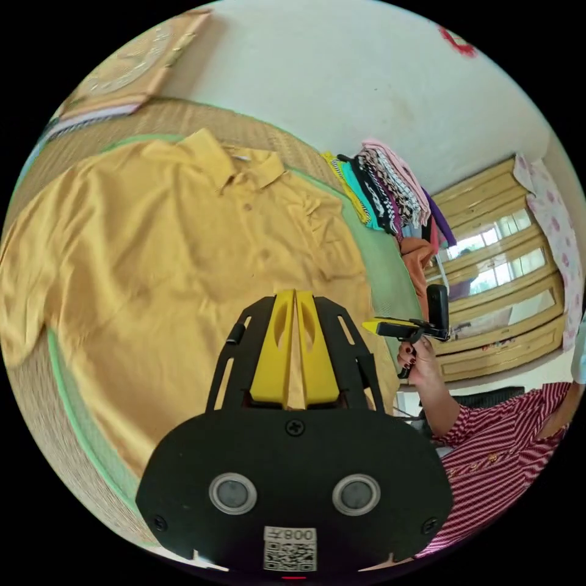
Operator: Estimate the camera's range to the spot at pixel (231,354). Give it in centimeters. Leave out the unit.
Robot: 7.7
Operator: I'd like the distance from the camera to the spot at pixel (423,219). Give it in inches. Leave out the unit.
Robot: 23.0
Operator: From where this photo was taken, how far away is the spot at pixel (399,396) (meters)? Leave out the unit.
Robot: 1.536
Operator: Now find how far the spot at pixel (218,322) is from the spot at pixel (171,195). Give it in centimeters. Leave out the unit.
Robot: 21.2
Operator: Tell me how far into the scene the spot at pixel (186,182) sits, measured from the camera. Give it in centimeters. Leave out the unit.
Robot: 21.4
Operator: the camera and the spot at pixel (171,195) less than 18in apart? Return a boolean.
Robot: true
